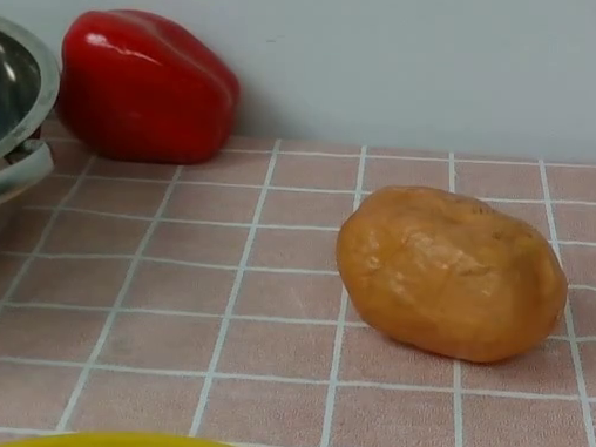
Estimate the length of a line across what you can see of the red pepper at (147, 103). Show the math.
True span ≈ 7.0 cm
Edges: (142, 161), (157, 15)
Apparent span = √((157 − 142)² + (161 − 15)²) = 147 px
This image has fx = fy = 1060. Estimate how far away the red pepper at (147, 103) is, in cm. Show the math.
Depth = focal length × true span ÷ apparent span = 1060 × 7.0 ÷ 147 = 50.5 cm
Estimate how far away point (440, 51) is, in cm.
52.5
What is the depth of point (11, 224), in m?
0.47
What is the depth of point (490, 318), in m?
0.36
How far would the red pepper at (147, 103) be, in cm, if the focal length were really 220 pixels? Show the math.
Depth = focal length × true span ÷ apparent span = 220 × 7.0 ÷ 147 = 10.5 cm
